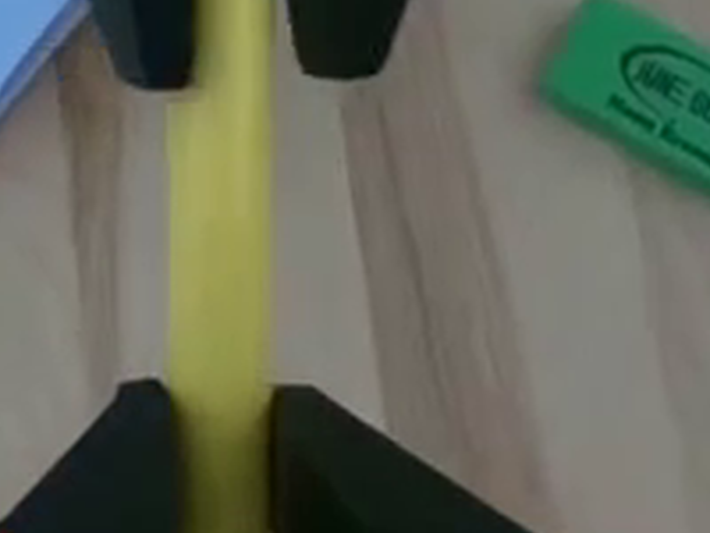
hey which is further back, pixel column 626, row 517 or the yellow pencil at pixel column 218, row 303
=> Pixel column 626, row 517.
Please report the distance between the lens and pixel column 594, row 492. [centimeters] Roughly is fine.
=> Around 19cm.
Can you tell how far pixel column 307, row 104 is from the camera? [centimeters] Roughly is fine.
=> Around 20cm.
Say the depth of pixel column 491, row 470. [centimeters] Roughly is fine.
=> Around 19cm.
What's the distance from my viewpoint to pixel column 591, row 236? [centimeters] Roughly is fine.
=> Around 20cm.
what is distance between pixel column 307, row 104 and the yellow pencil at pixel column 218, row 303
[centimeters] Roughly is fine.
=> Around 10cm.
